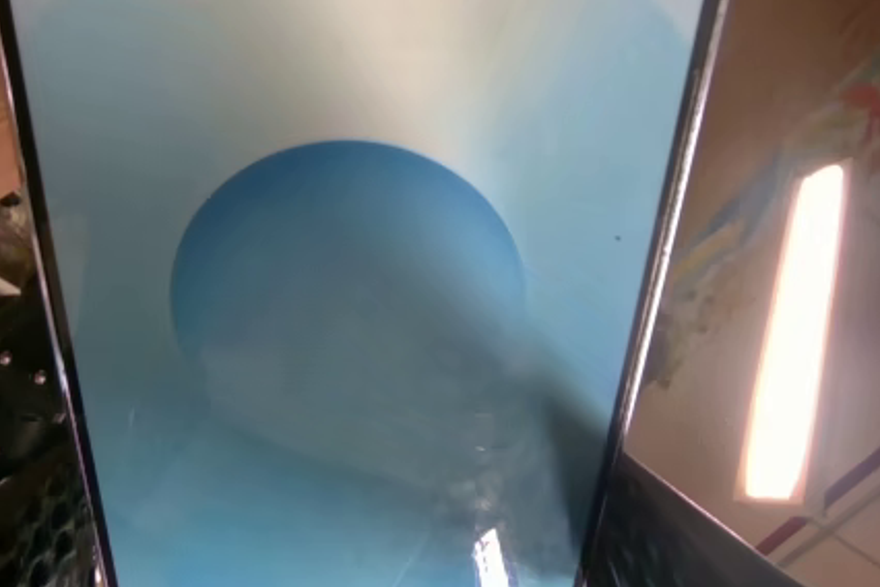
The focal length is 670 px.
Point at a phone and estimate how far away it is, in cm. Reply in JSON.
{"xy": [354, 65], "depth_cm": 6.5}
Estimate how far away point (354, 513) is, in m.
0.09
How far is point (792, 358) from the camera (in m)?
1.94
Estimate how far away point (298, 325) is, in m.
0.08
